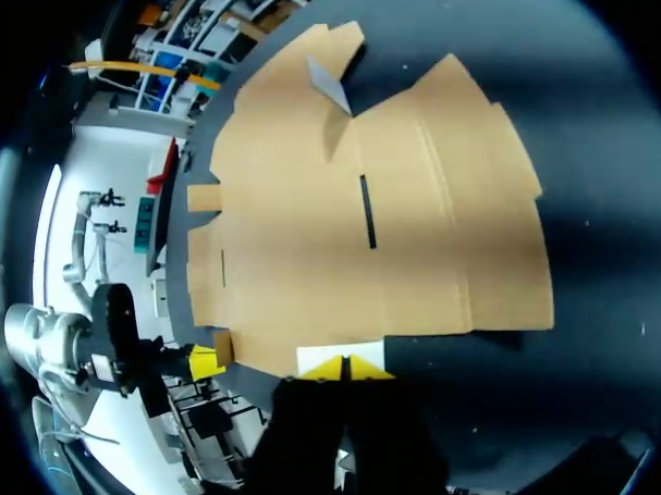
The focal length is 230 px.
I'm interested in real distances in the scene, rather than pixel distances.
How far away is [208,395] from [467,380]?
9.961 ft

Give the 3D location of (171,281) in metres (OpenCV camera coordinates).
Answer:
(-0.430, 0.079, 0.501)

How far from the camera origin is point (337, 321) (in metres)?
0.128

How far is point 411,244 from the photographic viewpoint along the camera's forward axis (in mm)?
104

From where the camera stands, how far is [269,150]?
0.200 meters

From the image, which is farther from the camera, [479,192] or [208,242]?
[208,242]

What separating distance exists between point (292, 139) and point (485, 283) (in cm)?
17.5

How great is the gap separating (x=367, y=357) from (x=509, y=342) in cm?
7.4

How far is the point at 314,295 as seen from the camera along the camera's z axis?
0.467 feet

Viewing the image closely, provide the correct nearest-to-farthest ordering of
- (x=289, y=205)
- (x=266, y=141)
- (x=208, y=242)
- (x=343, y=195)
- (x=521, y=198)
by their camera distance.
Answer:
(x=521, y=198)
(x=343, y=195)
(x=289, y=205)
(x=266, y=141)
(x=208, y=242)

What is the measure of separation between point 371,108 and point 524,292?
0.443 ft

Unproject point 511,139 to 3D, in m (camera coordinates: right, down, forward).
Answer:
(0.083, -0.054, 0.073)

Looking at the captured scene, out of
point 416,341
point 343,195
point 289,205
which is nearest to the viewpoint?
point 416,341

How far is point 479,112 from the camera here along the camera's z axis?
0.083 metres

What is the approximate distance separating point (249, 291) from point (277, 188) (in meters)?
0.094

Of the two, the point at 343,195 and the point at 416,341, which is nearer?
the point at 416,341

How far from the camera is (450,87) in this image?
0.093 m

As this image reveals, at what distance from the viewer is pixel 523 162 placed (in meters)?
0.069

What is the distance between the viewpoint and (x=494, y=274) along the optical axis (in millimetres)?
77

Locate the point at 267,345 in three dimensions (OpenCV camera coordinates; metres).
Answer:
(-0.054, 0.081, 0.173)

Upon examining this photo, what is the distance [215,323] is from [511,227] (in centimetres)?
30.5

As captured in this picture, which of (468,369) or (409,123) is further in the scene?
(409,123)

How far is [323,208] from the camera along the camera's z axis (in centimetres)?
14.4
